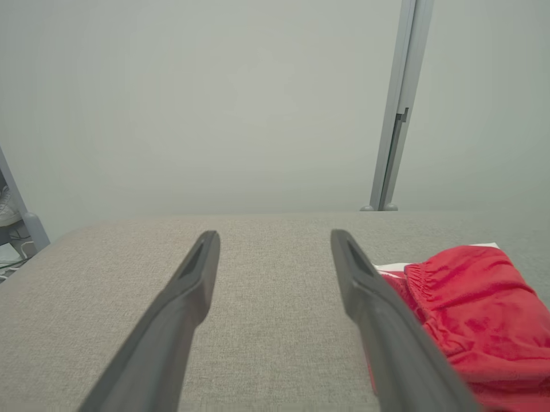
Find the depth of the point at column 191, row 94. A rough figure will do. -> 26 inches
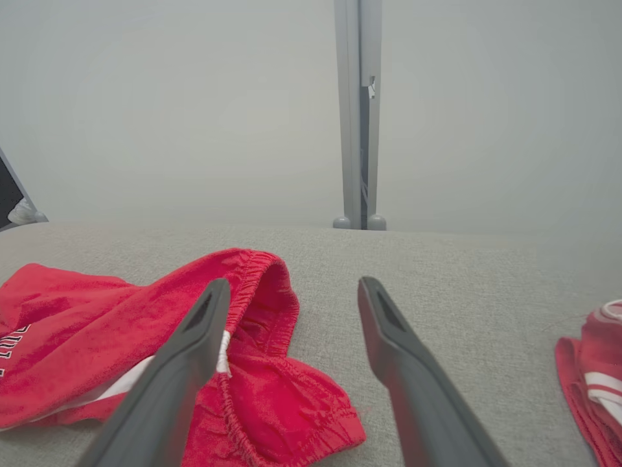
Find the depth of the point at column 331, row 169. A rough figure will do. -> 26 inches
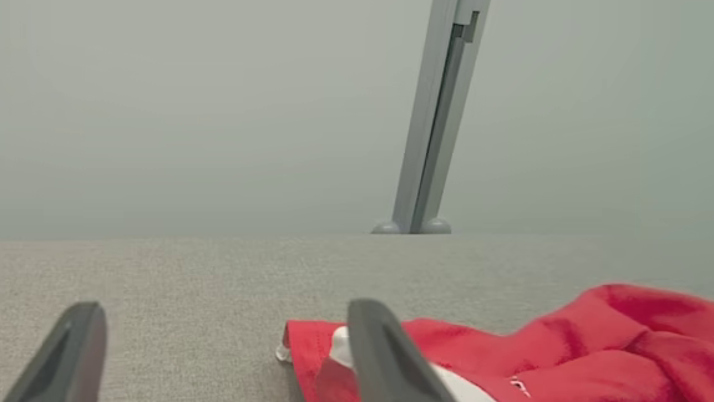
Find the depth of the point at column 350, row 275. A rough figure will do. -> 17 inches
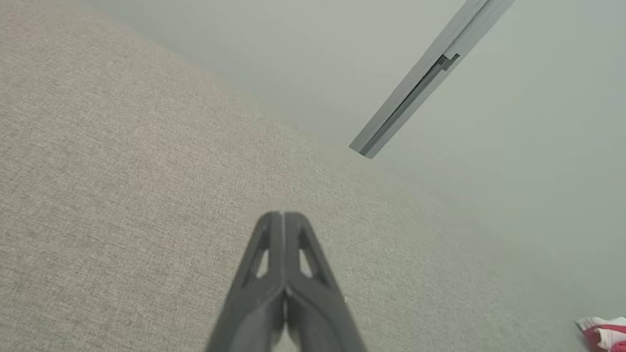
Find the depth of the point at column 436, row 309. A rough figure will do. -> 13 inches
